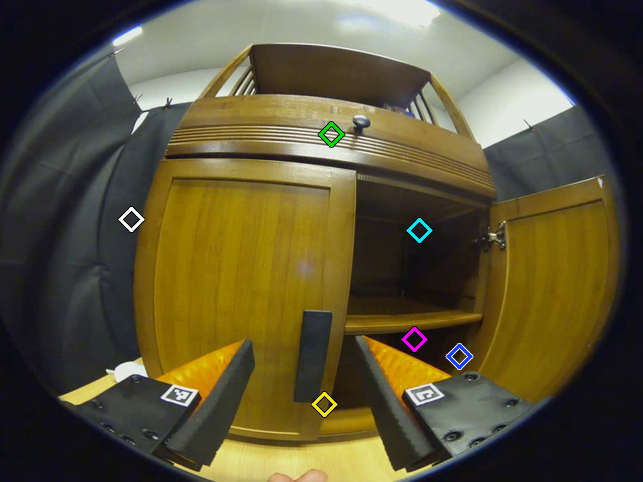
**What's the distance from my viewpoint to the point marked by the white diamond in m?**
0.643m.

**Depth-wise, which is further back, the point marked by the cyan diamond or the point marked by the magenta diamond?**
The point marked by the cyan diamond.

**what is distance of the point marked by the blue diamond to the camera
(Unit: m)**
0.294m.

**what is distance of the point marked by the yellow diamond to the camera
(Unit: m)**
0.223m.

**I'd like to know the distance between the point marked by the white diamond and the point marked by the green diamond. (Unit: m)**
0.904m.

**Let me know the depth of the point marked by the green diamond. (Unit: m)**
0.266m.

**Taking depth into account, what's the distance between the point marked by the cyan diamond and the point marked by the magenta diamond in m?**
0.348m.

